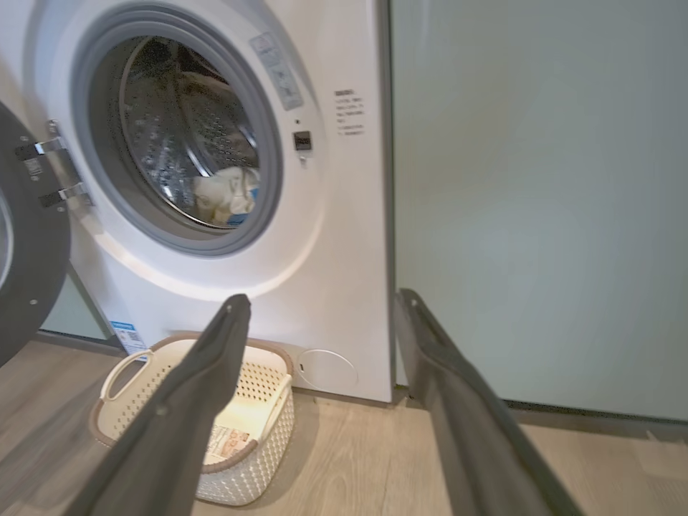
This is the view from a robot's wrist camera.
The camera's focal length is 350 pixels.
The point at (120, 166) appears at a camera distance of 54.7 centimetres.
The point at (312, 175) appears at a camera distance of 44.4 centimetres.
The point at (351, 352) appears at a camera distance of 57.8 centimetres.
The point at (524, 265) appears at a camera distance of 43.0 centimetres.
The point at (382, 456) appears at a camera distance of 57.2 centimetres.
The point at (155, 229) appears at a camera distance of 56.1 centimetres.
